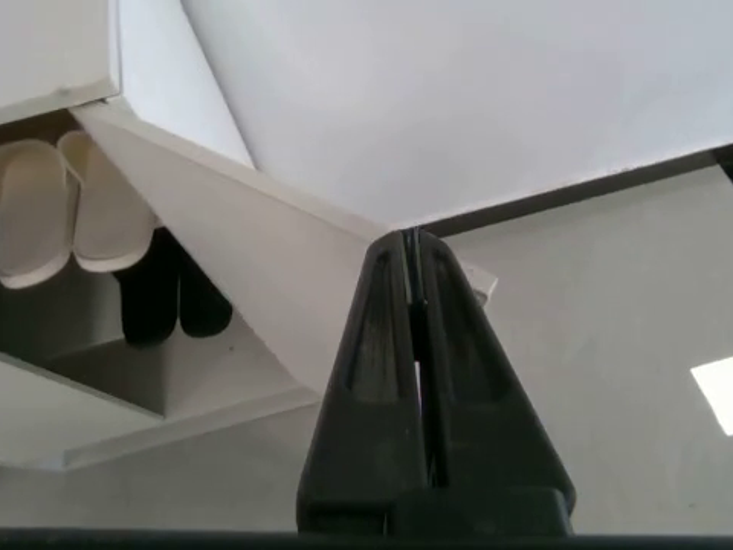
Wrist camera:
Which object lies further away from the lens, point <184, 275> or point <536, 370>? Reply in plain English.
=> Of the pair point <184, 275> and point <536, 370>, the one farther out is point <536, 370>.
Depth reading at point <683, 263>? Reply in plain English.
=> The distance from the camera to point <683, 263> comes out to 113.6 centimeters.
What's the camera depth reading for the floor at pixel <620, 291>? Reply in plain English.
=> In camera coordinates, the floor at pixel <620, 291> has a depth of 112.3 centimeters.
